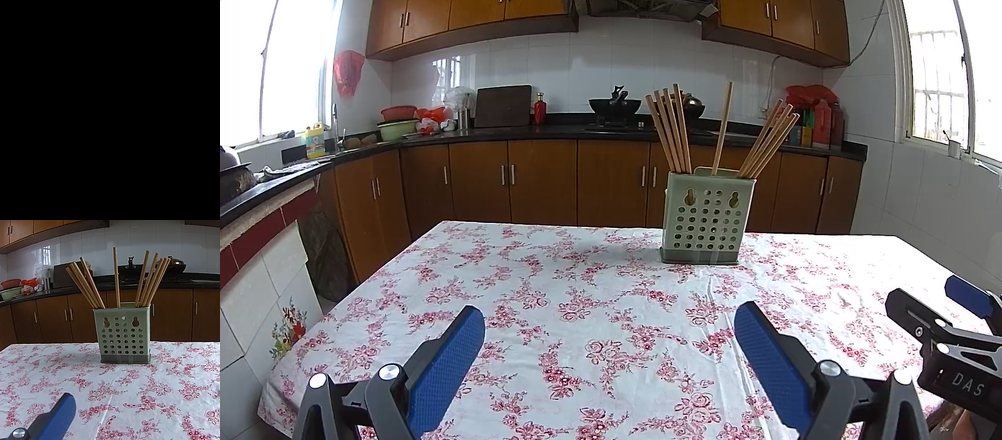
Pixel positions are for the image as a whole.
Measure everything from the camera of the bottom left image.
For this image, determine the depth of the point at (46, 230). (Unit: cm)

172.4

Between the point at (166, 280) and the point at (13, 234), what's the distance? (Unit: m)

1.941

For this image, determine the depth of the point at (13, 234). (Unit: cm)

181.6

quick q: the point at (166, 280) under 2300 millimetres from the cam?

Yep

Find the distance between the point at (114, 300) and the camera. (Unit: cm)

159.6

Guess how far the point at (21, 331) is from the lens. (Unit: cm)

190.3

